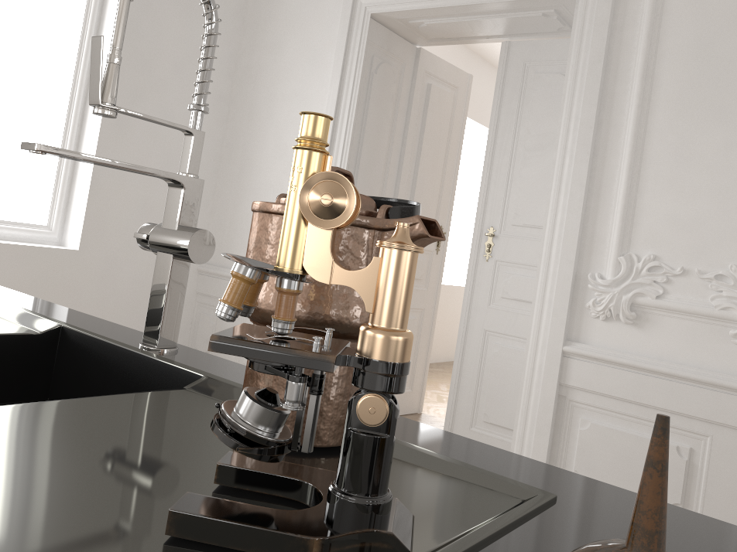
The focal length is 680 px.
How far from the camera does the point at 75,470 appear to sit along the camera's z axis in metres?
0.54

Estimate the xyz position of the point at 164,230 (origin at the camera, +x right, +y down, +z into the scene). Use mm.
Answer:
(-307, -68, 1025)

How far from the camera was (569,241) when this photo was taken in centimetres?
305

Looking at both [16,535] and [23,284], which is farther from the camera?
[23,284]

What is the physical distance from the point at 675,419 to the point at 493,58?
16.9ft

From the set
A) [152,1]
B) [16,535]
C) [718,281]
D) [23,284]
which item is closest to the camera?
[16,535]

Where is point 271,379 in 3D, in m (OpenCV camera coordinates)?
(-0.10, 0.10, 0.68)

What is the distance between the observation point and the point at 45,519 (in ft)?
1.49

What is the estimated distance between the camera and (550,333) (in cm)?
309

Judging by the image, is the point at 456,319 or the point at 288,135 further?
the point at 456,319

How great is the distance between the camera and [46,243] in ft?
12.4

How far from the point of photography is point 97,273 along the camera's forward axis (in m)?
3.86

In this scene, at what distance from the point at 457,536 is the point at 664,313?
8.53 ft

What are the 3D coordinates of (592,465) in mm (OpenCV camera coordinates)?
(947, 796, 2983)

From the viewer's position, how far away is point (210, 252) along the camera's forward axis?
1022mm

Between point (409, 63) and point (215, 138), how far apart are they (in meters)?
1.34

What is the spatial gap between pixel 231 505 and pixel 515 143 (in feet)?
12.0

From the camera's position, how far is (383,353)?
18.9 inches

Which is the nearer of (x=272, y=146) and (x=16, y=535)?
(x=16, y=535)

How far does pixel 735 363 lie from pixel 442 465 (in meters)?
2.43

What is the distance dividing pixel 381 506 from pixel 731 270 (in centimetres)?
265

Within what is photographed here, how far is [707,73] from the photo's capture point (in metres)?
2.80

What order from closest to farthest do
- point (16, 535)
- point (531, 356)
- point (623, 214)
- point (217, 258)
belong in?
point (16, 535), point (623, 214), point (531, 356), point (217, 258)
